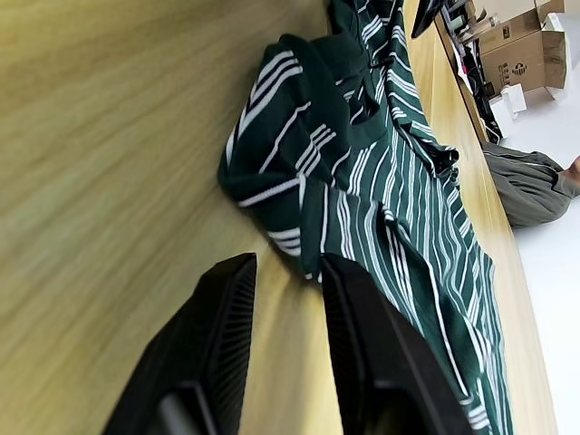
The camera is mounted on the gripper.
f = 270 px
What distance separates the surface at (55, 226) from the camera? No need to be exact.

0.06m

Give the depth of the surface at (287, 284) relative to the camera. No need to be exact.

0.12m

Compare the depth of the surface at (330, 137) and the surface at (24, 159). Which is farther?

The surface at (330, 137)

Please tell me the depth of the surface at (321, 159) as seen from the camera. No need to be exact.

0.13m

What distance is the surface at (241, 347) from the camera at? No need to be exact.

0.08m

